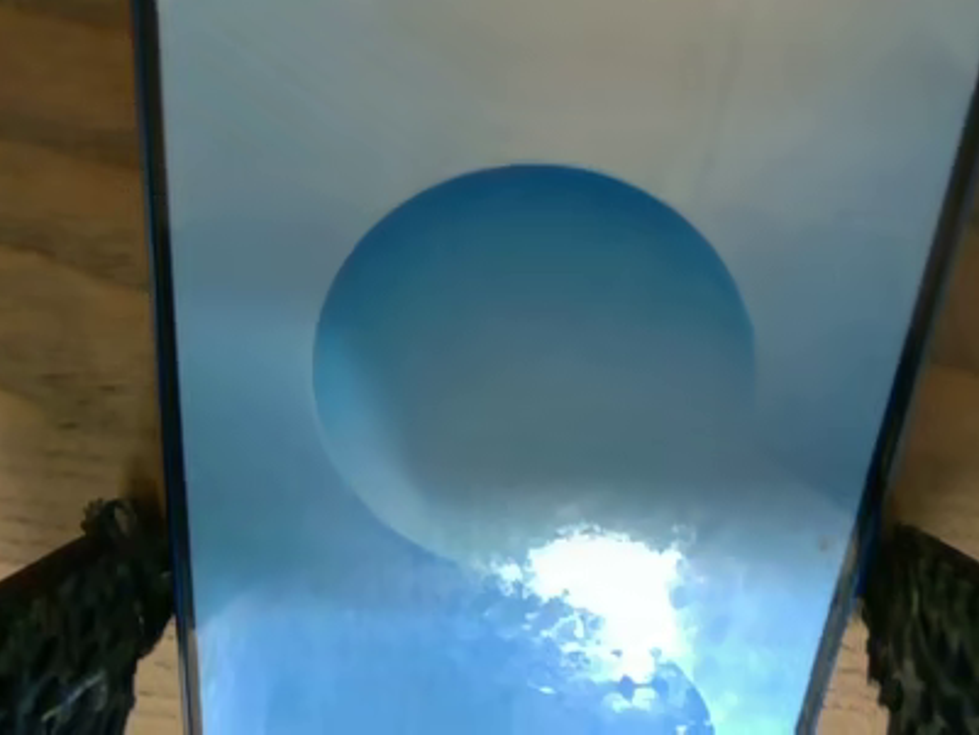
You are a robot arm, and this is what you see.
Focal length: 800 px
Question: How far would my fingertips travel in a straight line to get to the phone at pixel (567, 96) in meters? Roughly is fine.
Answer: 0.06 metres

